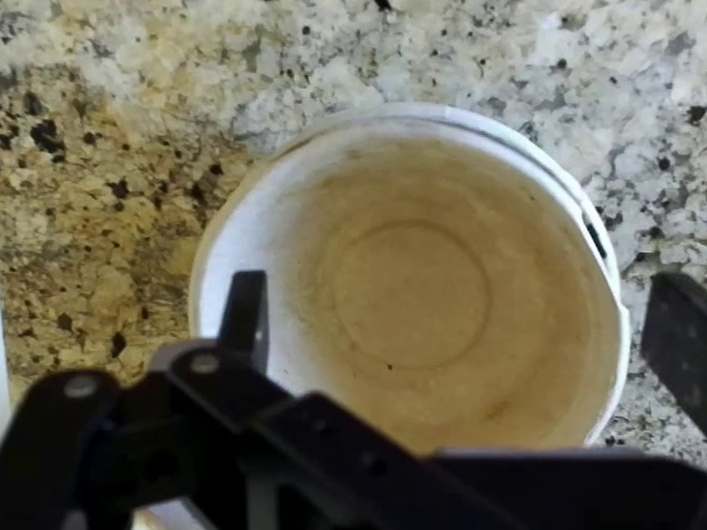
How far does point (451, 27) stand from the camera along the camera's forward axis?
361 mm

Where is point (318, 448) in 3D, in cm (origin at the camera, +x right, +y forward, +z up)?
(-0.5, 8.8, -2.3)

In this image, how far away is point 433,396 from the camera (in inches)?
15.69

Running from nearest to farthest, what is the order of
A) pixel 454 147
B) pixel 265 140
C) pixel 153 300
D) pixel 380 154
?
pixel 454 147, pixel 380 154, pixel 265 140, pixel 153 300

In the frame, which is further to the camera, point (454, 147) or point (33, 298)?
point (33, 298)

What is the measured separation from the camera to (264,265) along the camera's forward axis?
1.227ft

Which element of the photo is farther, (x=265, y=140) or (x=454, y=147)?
(x=265, y=140)

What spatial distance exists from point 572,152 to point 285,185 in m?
0.157

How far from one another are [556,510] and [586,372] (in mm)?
263

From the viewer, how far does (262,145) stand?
0.389 meters

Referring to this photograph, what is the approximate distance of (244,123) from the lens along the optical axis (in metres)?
0.386

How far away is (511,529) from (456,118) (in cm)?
26.0

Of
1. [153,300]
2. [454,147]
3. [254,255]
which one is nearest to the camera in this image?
[454,147]

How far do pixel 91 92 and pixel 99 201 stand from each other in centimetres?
6.4

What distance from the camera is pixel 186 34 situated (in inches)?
14.59

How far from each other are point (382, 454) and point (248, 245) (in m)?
0.276

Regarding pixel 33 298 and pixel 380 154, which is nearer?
pixel 380 154

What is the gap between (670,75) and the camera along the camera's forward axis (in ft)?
1.184

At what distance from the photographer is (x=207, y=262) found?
1.126 ft

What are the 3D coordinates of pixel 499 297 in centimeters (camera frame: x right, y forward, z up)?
(7.8, 37.9, -1.7)

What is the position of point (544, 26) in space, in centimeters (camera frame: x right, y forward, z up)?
(9.8, 35.8, 12.3)

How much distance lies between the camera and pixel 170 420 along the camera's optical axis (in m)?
0.112

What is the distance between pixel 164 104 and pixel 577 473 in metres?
0.341
